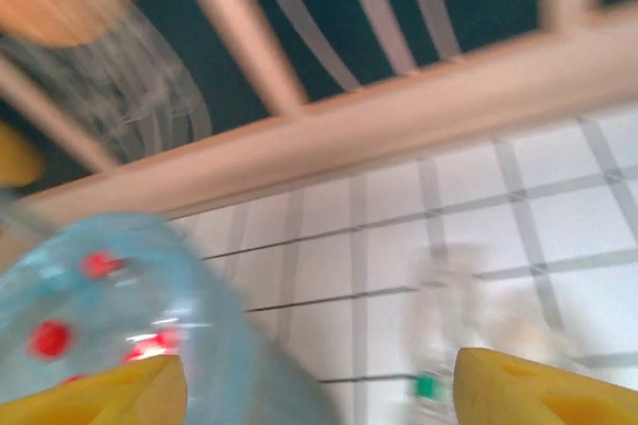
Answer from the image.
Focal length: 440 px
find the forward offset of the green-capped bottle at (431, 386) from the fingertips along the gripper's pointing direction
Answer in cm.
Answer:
Around 21.7 centimetres to go.
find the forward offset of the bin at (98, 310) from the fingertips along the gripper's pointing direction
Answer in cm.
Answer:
Around 21.7 centimetres to go.
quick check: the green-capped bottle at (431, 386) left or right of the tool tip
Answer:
Right, judging by the image.
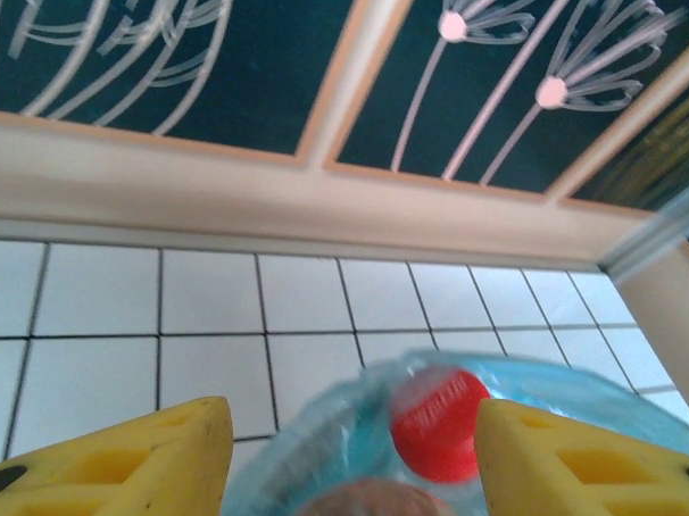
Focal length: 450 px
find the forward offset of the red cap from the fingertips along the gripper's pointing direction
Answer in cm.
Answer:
Around 1.9 centimetres to go.
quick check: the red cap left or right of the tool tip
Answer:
Right, judging by the image.
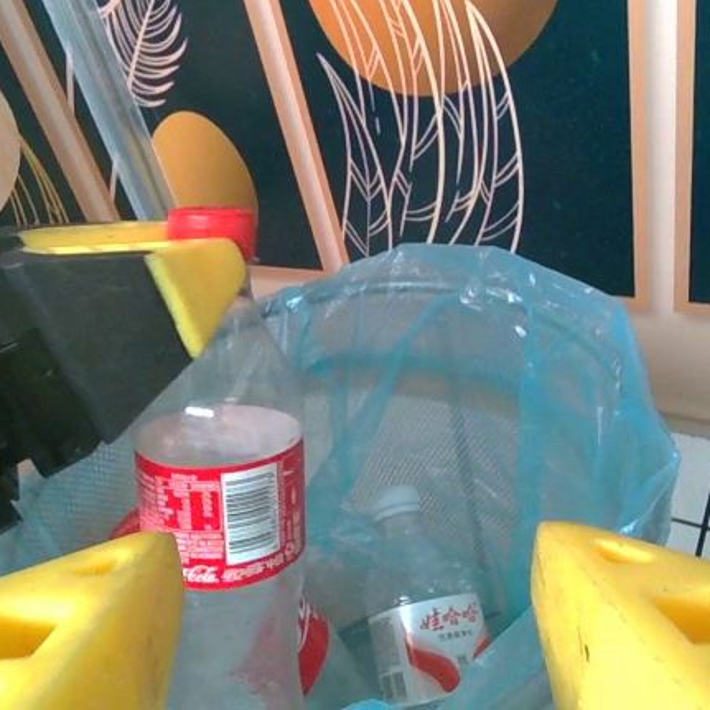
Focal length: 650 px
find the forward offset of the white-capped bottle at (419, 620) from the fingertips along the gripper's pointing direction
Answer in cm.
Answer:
Around 18.0 centimetres to go.
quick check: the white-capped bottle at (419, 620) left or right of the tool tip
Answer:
Right, judging by the image.
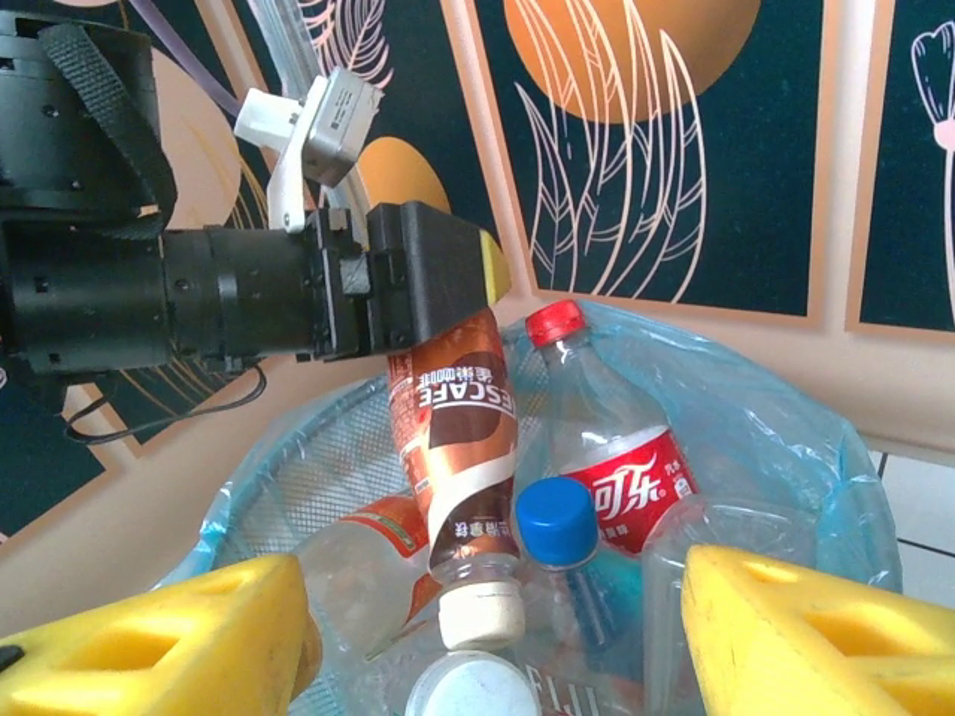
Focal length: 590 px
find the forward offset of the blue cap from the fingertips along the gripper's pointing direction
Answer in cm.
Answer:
Around 9.9 centimetres to go.
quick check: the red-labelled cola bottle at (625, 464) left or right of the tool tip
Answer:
Right, judging by the image.
